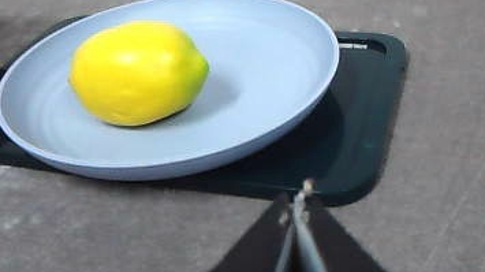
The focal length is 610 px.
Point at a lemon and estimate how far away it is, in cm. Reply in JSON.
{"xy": [140, 71], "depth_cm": 32.9}
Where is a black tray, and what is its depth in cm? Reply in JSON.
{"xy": [336, 148], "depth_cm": 33.1}
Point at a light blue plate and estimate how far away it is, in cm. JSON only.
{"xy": [271, 51], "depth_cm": 40.9}
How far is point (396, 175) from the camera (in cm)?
31.8
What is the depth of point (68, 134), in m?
0.353
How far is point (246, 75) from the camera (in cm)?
39.4
